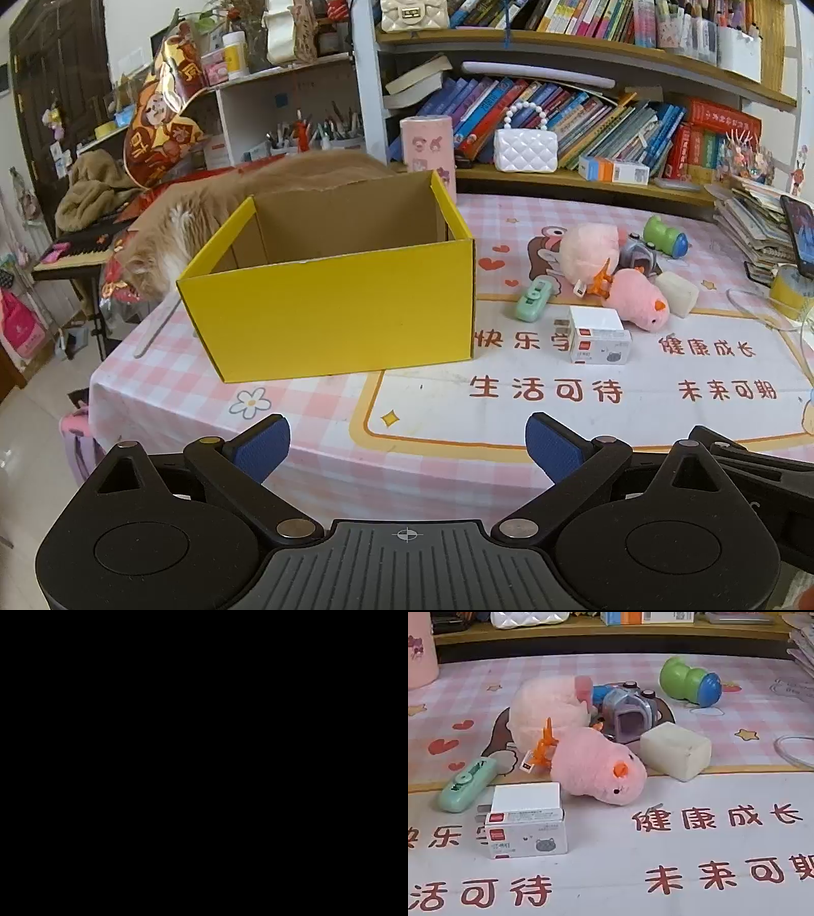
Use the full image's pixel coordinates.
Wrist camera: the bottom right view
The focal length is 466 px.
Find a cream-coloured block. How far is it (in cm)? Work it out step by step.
Pixel: (676, 750)
Edge pixels: (640, 738), (707, 766)
Apparent span = sqrt((707 - 640)^2 + (766 - 738)^2) = 73 px
Actual span: about 6.5 cm
Distance from the camera = focal length * actual span / apparent span = 466 * 6.5 / 73 = 41.5 cm
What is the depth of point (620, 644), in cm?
71.6
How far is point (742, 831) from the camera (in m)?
0.35
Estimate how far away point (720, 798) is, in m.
0.39
